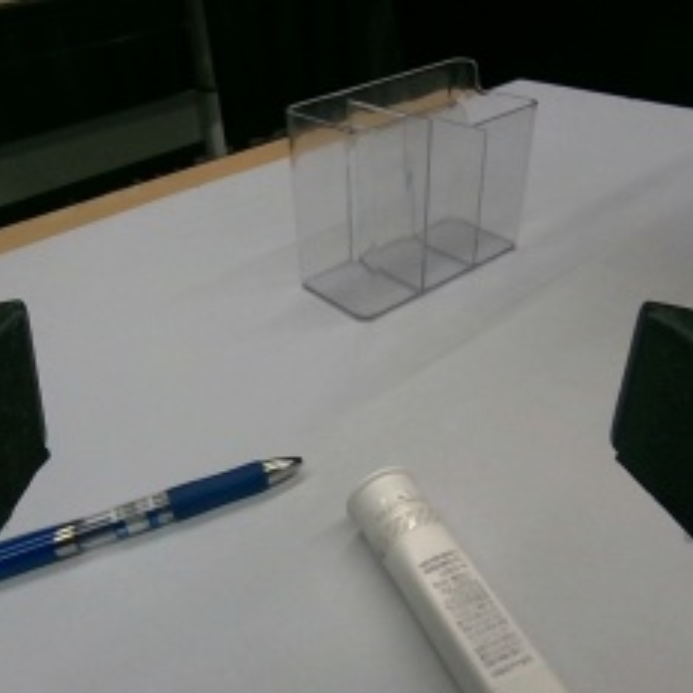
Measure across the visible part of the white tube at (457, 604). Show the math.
Real span: about 2.2 cm
Edge pixels: (426, 627), (486, 583)
Span in the image = sqrt((486 - 426)^2 + (627 - 583)^2) = 74 px
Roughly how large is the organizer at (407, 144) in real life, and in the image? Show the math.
Real span: about 12.2 cm
Edge pixels: (298, 221), (528, 156)
Span in the image = sqrt((528 - 298)^2 + (221 - 156)^2) = 239 px
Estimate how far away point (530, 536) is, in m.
0.229
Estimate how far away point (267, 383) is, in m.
0.315
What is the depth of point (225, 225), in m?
0.464
